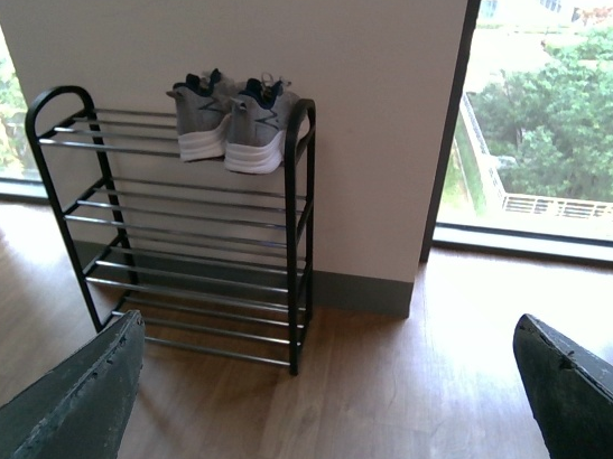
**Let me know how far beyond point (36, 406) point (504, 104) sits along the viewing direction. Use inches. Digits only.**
45.1

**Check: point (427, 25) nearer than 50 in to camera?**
Yes.

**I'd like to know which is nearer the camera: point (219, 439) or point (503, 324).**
point (219, 439)

